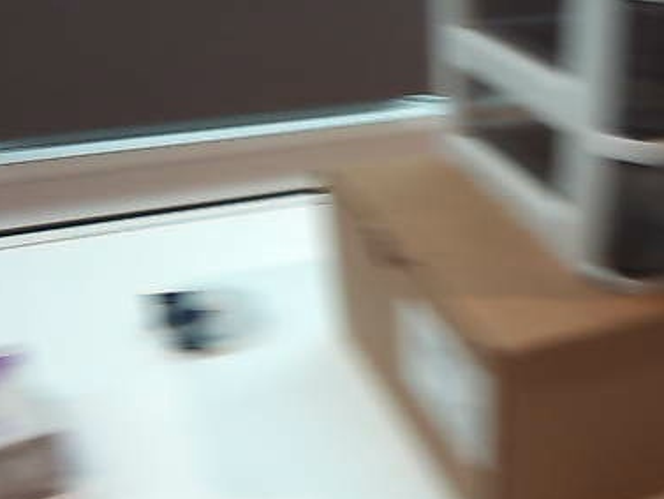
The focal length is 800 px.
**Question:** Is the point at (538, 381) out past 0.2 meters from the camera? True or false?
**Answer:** True

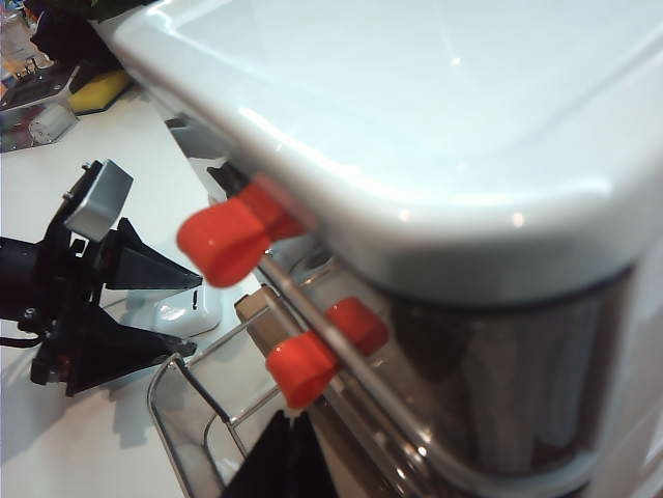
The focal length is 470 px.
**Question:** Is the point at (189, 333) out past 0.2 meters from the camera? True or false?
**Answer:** True

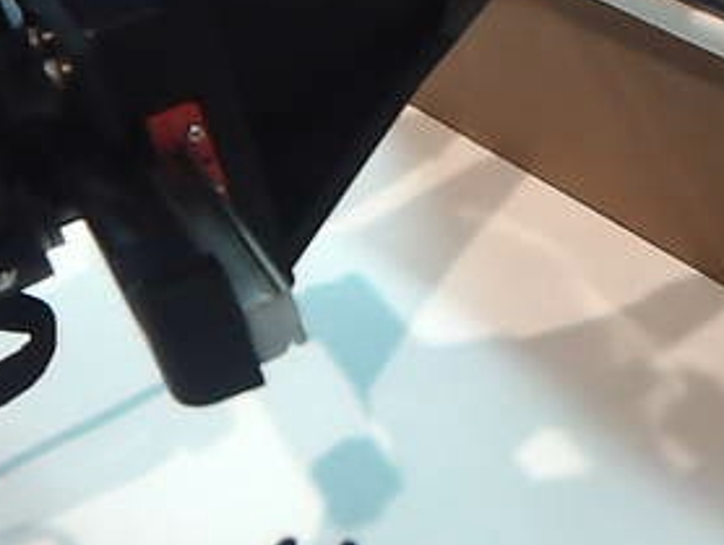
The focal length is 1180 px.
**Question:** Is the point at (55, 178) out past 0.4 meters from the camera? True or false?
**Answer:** False

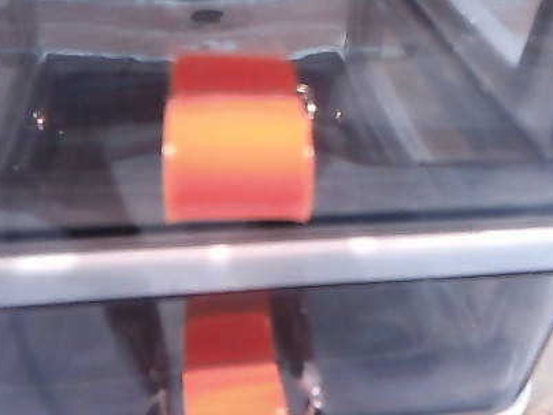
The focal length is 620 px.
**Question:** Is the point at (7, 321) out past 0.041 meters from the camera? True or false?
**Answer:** True

